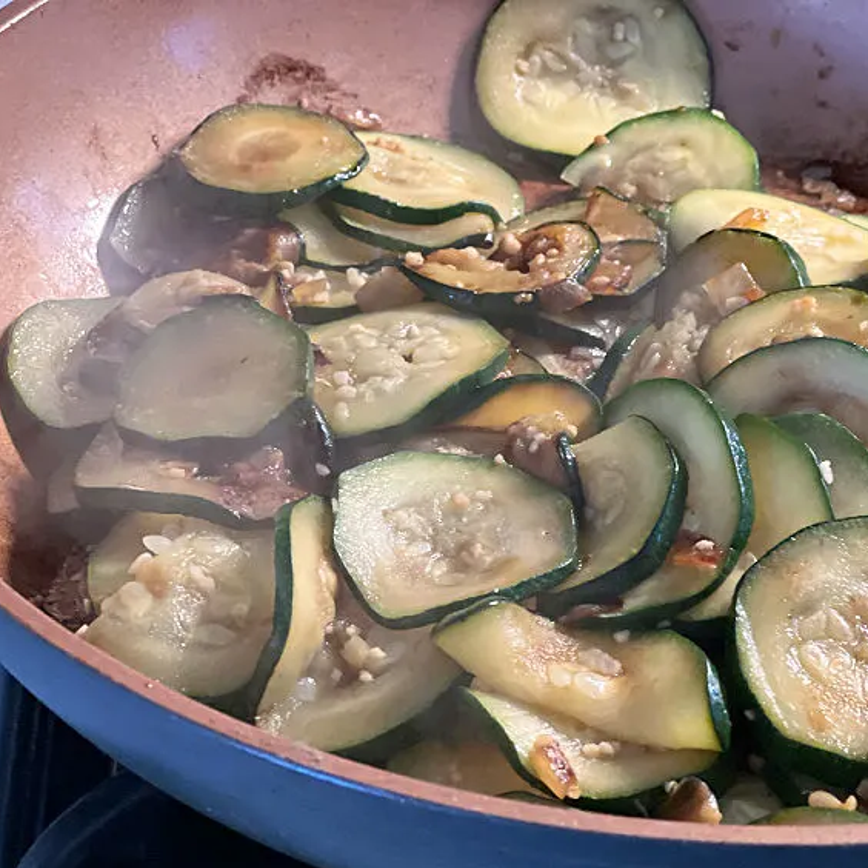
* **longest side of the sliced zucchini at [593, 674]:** 5.5cm
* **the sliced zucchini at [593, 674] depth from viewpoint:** 34.4cm
